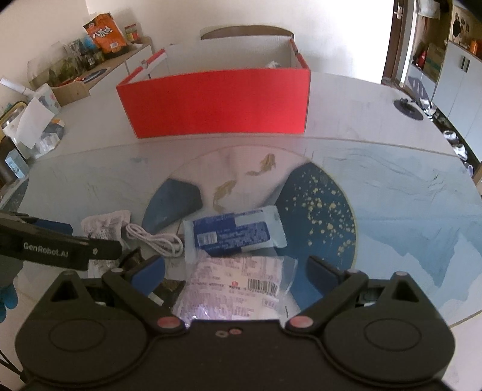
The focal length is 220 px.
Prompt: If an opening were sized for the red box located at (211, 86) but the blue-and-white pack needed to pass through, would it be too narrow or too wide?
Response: too wide

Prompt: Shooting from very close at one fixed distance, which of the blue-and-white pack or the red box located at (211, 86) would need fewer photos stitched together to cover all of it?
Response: the blue-and-white pack

